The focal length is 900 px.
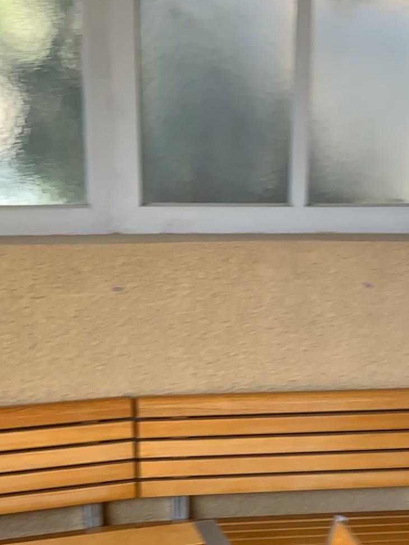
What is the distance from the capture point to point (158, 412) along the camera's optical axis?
8.60ft

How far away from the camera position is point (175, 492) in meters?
2.64

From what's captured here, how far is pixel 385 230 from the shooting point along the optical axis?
8.88 ft

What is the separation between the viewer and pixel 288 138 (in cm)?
280

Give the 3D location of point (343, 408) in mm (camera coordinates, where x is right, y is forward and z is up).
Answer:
(422, 2690, -410)

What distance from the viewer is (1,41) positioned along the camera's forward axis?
2.63 meters

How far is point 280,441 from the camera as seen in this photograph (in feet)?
8.79

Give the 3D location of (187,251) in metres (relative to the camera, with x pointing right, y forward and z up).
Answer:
(-0.05, 2.64, 0.06)

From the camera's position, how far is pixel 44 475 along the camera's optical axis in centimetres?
256

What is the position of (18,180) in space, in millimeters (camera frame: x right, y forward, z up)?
(-543, 2701, 267)

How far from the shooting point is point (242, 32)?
2.74 m

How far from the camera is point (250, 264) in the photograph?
2.68 meters

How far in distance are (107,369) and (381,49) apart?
1269 mm

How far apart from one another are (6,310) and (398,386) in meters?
1.21
